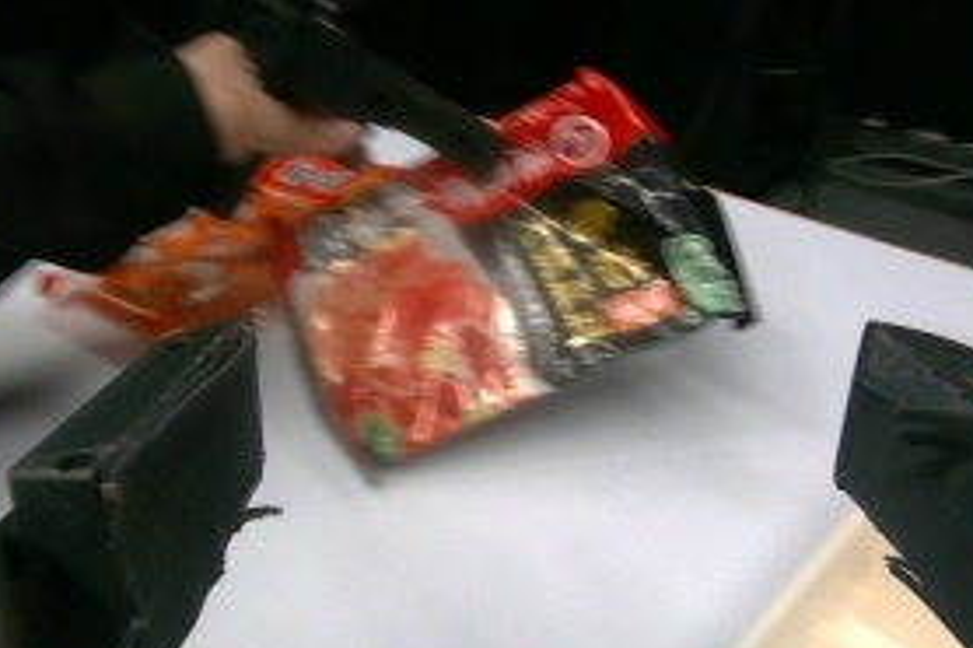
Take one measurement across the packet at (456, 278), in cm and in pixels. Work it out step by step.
Real span ≈ 20.2 cm
Endpoints: (302, 340), (693, 185)
Apparent span = √((693 − 302)² + (340 − 185)²) = 421 px
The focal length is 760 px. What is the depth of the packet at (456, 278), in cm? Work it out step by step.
Distance = focal length × real span / apparent span = 760 × 20.2 / 421 = 36.5 cm
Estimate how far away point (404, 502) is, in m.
0.340
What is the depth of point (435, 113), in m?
0.346
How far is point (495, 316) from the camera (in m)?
0.358
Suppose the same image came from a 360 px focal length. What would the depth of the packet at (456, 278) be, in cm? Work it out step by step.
Distance = focal length × real span / apparent span = 360 × 20.2 / 421 = 17.3 cm
